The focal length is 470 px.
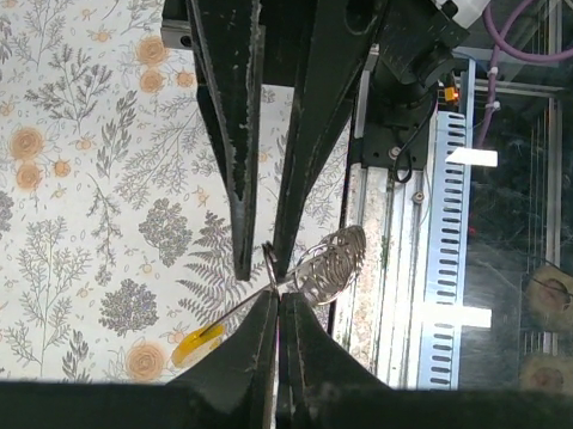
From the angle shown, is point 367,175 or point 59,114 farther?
point 59,114

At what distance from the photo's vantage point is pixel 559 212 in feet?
1.62

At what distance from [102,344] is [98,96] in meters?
0.28

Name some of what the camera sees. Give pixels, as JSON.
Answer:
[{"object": "yellow-headed key", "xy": [199, 341]}]

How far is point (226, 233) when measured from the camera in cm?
50.1

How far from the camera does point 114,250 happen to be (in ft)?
1.64

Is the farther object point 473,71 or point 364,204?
point 473,71

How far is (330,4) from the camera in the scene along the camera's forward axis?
0.11m

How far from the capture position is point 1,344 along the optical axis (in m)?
0.48

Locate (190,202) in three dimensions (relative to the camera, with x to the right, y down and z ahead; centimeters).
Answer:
(-10.5, -1.3, 51.1)

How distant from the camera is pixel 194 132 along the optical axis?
0.53 m

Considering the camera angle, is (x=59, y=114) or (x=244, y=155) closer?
(x=244, y=155)

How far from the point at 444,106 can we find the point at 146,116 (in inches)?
13.40

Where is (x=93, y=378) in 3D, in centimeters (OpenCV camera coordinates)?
(-19.7, 16.8, 46.6)

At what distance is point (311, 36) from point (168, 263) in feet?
1.35

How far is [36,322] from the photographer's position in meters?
0.48

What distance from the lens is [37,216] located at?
0.51m

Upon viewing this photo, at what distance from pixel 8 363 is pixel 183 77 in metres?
0.37
